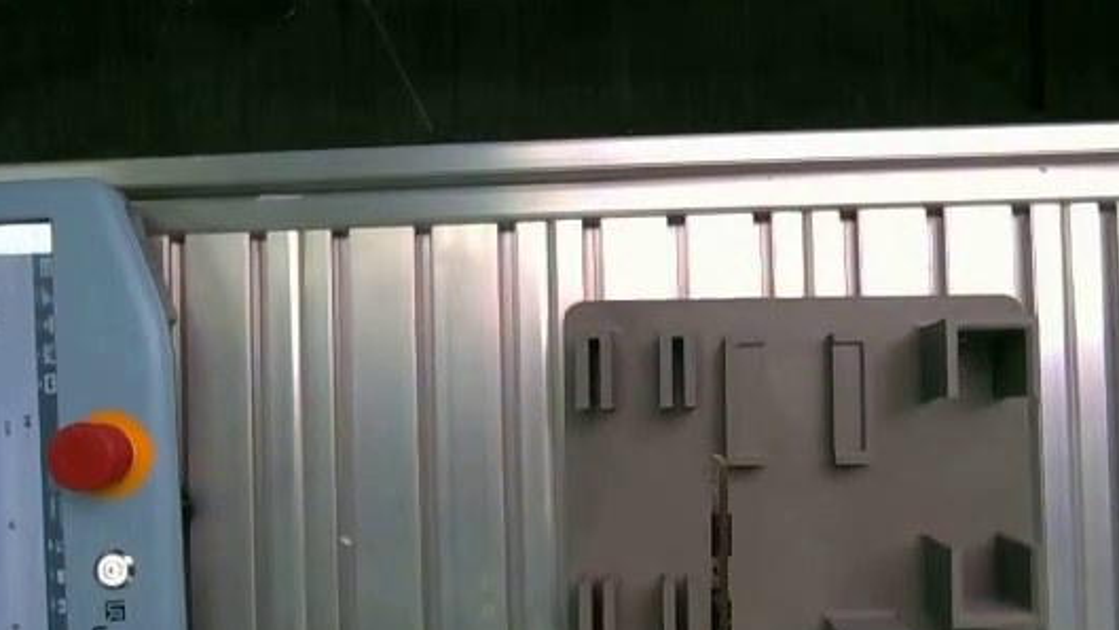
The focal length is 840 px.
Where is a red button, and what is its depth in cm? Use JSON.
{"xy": [89, 455], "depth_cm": 34.0}
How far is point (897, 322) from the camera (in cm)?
37.7
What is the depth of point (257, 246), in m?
0.395
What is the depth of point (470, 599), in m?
0.386
